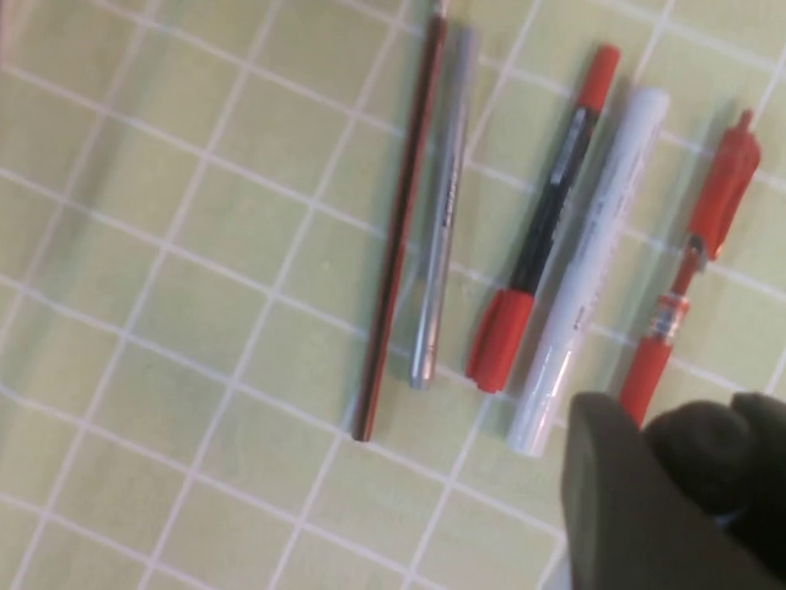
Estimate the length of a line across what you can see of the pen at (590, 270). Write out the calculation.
Actual size ≈ 1.4 cm
Edge pixels: (568, 263), (604, 276)
Size in pixels = √((604 − 568)² + (276 − 263)²) = 38 px
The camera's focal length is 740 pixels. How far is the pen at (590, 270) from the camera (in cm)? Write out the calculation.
Distance = focal length × actual size ÷ size in pixels = 740 × 1.4 ÷ 38 = 27.3 cm
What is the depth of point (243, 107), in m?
0.297
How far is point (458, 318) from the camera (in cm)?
29.3
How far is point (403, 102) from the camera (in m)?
0.294
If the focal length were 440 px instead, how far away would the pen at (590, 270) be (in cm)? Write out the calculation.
Distance = focal length × actual size ÷ size in pixels = 440 × 1.4 ÷ 38 = 16.2 cm
